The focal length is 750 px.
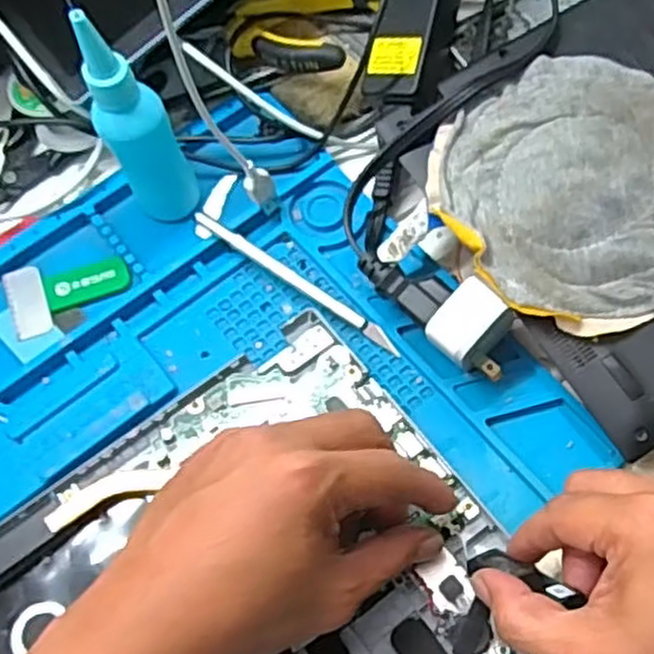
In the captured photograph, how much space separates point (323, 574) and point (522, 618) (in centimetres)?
8.1

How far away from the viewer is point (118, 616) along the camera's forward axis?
27.1 centimetres

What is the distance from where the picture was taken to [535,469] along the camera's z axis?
368mm

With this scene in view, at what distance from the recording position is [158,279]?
1.480 ft

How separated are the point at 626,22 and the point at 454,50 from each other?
0.331 feet

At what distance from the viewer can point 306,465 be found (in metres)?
0.274

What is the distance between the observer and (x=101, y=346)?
43.6 centimetres

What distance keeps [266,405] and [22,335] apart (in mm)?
144

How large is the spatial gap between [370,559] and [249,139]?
0.931 ft

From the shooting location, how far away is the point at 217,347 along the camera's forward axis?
43.0 centimetres

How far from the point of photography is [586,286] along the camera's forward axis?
1.222ft

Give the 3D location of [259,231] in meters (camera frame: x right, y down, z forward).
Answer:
(-0.033, -0.050, 0.454)

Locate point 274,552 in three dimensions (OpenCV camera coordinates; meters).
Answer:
(-0.017, 0.083, 0.267)

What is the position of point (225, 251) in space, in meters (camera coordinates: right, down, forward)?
(-0.052, -0.038, 0.451)

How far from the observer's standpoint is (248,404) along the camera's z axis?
0.401 meters

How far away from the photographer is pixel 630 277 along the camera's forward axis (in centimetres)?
36.9
